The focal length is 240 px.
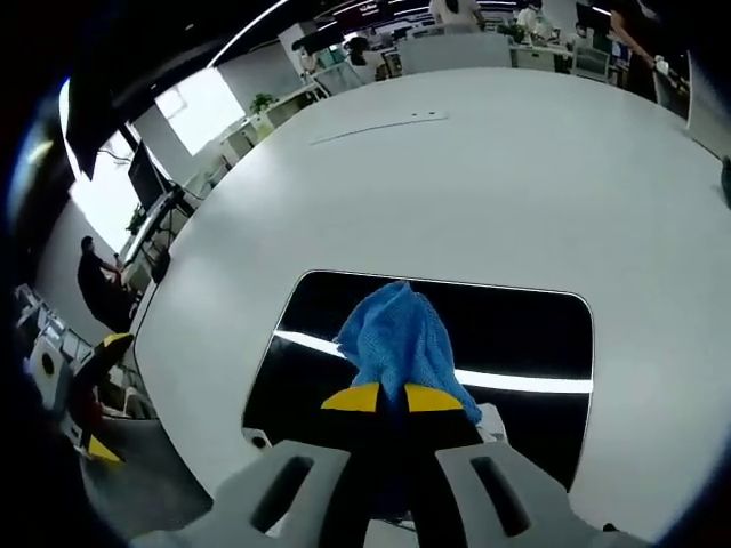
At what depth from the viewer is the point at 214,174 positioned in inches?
139.83

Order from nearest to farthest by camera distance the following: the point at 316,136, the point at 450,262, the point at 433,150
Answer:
the point at 450,262
the point at 433,150
the point at 316,136

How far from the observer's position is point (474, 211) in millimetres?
198

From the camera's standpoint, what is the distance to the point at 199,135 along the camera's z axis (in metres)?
3.002

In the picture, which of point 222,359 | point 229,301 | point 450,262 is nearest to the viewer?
point 450,262

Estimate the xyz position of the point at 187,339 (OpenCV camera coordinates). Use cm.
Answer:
(-25.9, 8.5, 24.6)

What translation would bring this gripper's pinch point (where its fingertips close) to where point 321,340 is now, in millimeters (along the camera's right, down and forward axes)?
(-52, -9, 43)

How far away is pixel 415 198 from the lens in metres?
0.235

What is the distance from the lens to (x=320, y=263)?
225 mm

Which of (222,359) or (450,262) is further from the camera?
(222,359)

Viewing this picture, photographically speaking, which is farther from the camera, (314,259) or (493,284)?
(314,259)

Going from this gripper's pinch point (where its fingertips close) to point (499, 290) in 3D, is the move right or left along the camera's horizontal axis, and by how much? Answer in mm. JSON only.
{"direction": "right", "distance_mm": 70}

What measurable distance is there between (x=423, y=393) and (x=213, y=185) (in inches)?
199.52

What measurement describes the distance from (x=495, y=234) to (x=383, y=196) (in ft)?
0.425

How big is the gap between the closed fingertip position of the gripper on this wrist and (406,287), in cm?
5.1

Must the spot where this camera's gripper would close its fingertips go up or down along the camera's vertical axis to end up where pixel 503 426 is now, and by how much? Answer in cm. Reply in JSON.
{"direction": "down", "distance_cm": 2.3}

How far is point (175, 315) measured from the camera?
0.975ft

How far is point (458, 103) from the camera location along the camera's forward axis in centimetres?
37.5

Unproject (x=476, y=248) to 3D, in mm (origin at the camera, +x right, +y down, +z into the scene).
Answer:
(77, -23, 175)

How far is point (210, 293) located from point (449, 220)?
1.029 ft

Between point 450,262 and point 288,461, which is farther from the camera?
point 450,262

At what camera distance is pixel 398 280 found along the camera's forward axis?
179mm

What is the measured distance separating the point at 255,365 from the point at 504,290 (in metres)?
0.209

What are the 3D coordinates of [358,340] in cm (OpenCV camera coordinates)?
(-1.0, 3.3, 12.4)

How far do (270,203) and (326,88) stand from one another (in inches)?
76.42

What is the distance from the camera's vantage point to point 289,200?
1.092 ft

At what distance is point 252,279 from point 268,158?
0.476 metres
